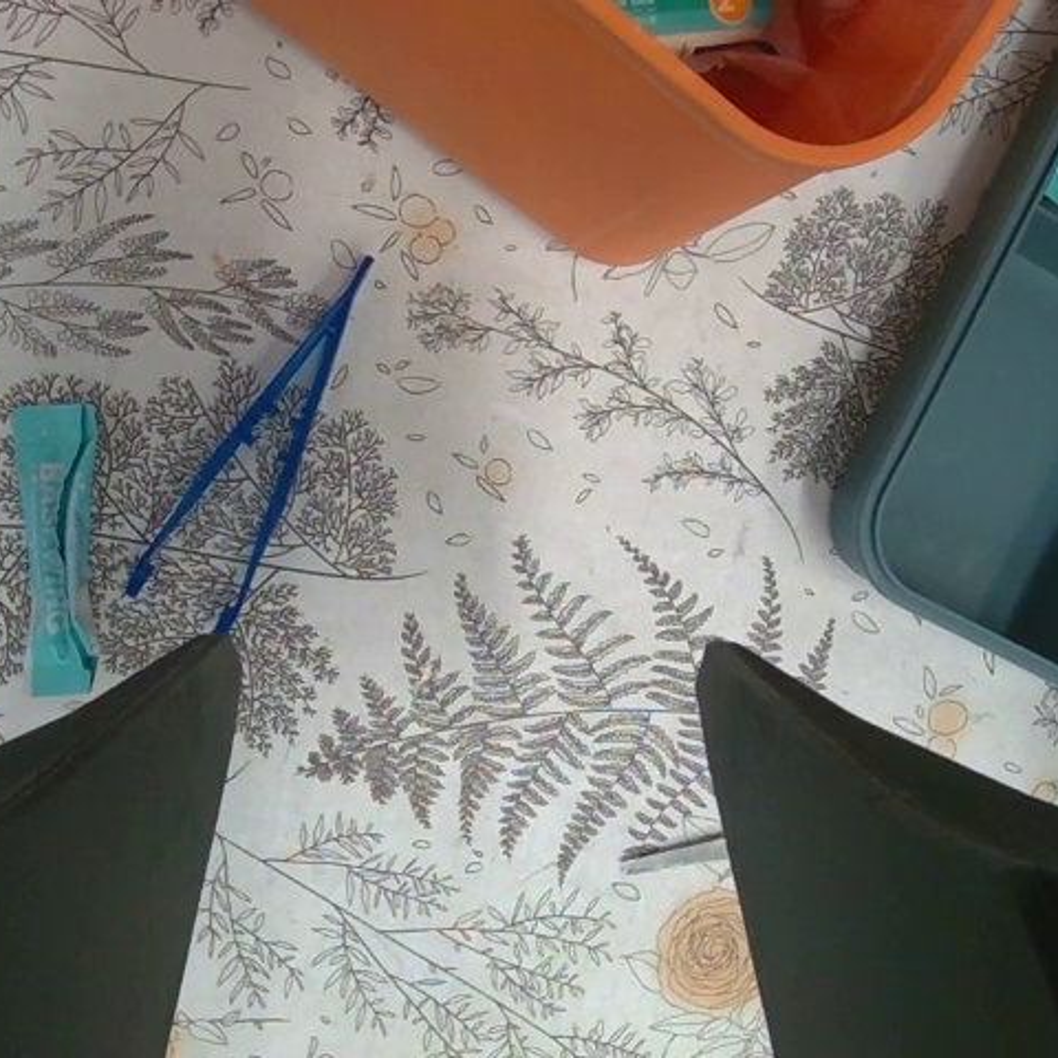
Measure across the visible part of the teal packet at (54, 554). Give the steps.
True size ≈ 7.5 cm
Edge pixels: (54, 406), (54, 695)
Size in pixels = 695 - 406 = 289 px
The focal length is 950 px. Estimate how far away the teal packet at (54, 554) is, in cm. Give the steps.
Distance = focal length × true size / size in pixels = 950 × 7.5 / 289 = 24.7 cm
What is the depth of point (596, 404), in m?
0.26
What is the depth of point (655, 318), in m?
0.26
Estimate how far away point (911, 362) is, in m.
0.26
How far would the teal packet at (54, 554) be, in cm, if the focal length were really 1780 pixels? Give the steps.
Distance = focal length × true size / size in pixels = 1780 × 7.5 / 289 = 46.2 cm
